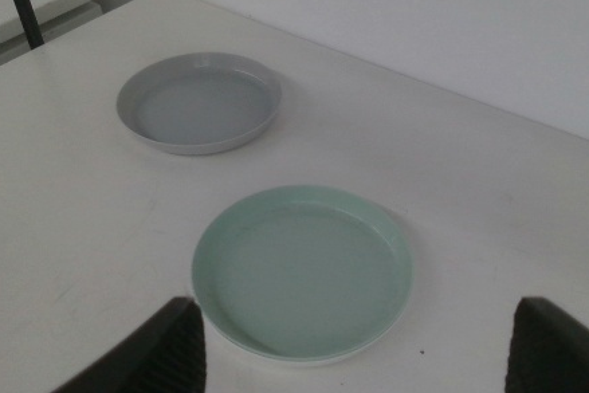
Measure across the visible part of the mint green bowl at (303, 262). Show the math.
Real size ~ 18.4 cm
Edges: (192, 274), (411, 274)
Size in pixels = 411 - 192 = 219 px
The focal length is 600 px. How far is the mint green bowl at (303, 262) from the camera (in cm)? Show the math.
Depth = focal length * real size / size in pixels = 600 * 18.4 / 219 = 50.4 cm
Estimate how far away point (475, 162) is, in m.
0.64
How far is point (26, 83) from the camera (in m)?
0.74
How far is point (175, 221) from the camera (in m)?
0.57
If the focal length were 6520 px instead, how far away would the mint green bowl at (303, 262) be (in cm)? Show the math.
Depth = focal length * real size / size in pixels = 6520 * 18.4 / 219 = 547.8 cm
